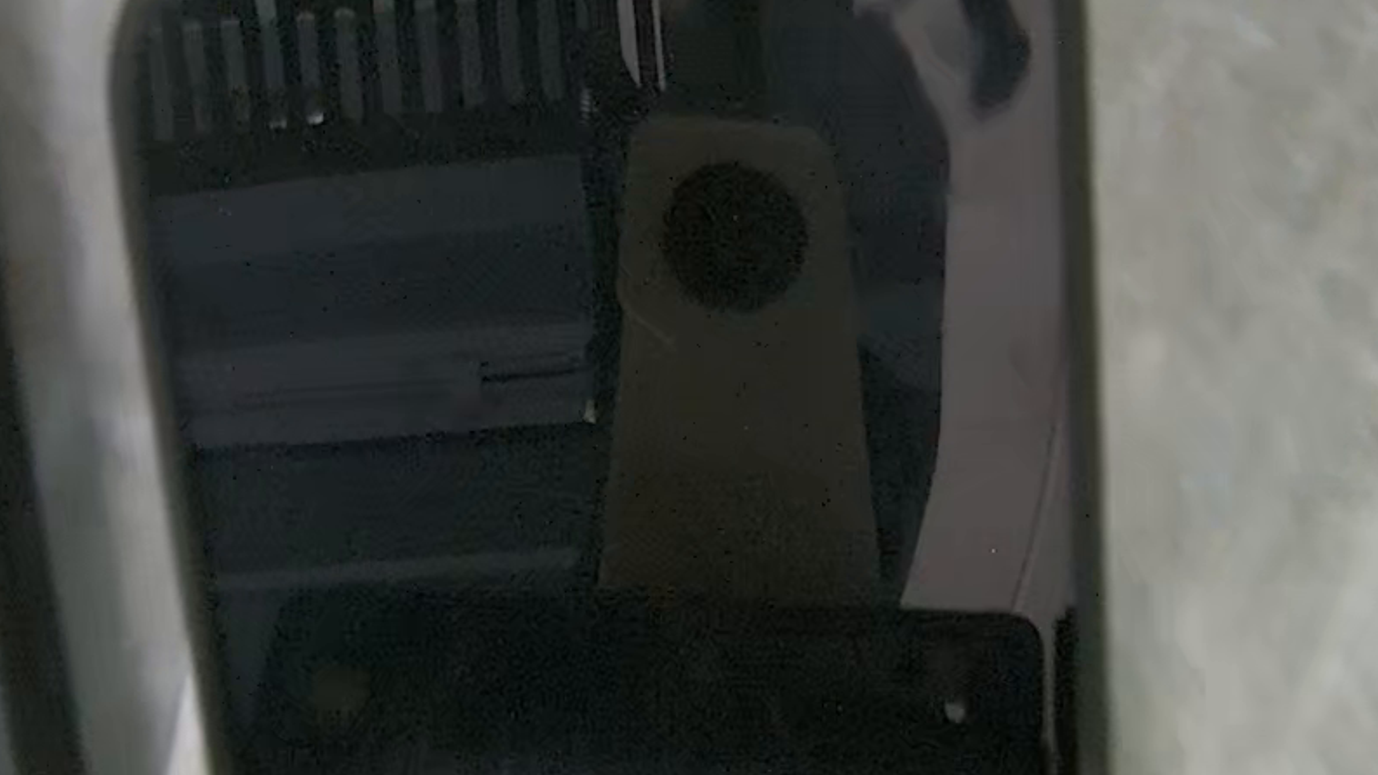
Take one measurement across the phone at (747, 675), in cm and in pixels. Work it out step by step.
Real size ≈ 7.7 cm
Edge pixels: (205, 691), (1100, 665)
Apparent size = √((1100 - 205)² + (691 - 665)²) = 895 px
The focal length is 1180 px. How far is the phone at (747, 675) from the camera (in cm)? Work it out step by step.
Distance from the camera = focal length × real size / apparent size = 1180 × 7.7 / 895 = 10.2 cm
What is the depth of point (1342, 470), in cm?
10.1
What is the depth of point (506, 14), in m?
0.093
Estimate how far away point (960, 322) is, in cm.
9.5
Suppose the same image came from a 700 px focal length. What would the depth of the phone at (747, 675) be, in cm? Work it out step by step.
Distance from the camera = focal length × real size / apparent size = 700 × 7.7 / 895 = 6.0 cm
